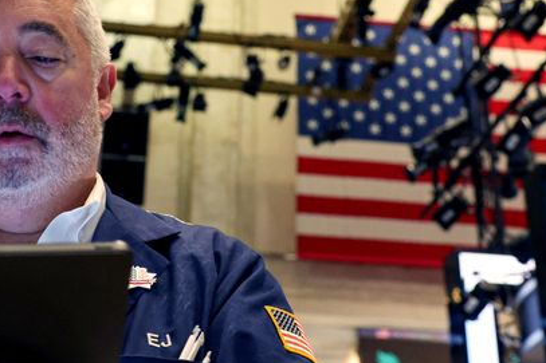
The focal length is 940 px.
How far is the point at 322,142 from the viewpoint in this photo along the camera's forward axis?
1057 cm

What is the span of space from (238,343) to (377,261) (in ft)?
31.0

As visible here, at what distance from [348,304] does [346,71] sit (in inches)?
104

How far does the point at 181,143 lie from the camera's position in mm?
11110

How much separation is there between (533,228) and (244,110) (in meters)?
5.43

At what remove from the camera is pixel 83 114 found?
65.2 inches

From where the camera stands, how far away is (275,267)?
10763 millimetres

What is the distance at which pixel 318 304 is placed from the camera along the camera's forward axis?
10.7 metres

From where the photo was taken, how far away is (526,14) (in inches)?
361

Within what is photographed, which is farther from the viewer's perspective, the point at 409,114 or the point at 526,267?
the point at 409,114

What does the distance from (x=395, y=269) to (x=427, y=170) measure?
1339 millimetres

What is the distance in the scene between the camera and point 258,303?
1.35 meters

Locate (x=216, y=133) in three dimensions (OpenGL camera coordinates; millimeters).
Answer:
(-680, 582, -11244)

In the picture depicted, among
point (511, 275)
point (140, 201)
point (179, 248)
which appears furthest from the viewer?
point (140, 201)

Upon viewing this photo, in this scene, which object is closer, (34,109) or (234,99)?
(34,109)

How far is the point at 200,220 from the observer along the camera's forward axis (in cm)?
1077

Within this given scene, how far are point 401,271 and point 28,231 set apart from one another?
9570 millimetres

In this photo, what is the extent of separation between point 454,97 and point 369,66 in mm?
1739

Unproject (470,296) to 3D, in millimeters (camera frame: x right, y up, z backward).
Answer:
(1342, -787, -6594)

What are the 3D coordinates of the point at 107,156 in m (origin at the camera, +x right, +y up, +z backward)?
(-1.84, 0.28, -10.33)

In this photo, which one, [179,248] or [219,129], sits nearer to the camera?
[179,248]

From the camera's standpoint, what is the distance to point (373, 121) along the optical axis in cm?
1106

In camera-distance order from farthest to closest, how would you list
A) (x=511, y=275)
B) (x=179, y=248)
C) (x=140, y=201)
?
(x=140, y=201) → (x=511, y=275) → (x=179, y=248)
